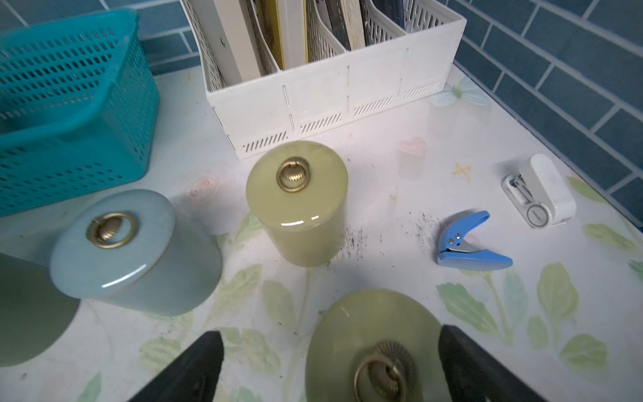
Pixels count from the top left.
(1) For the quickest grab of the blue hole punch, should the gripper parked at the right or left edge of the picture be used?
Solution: right
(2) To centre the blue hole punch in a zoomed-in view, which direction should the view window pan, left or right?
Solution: right
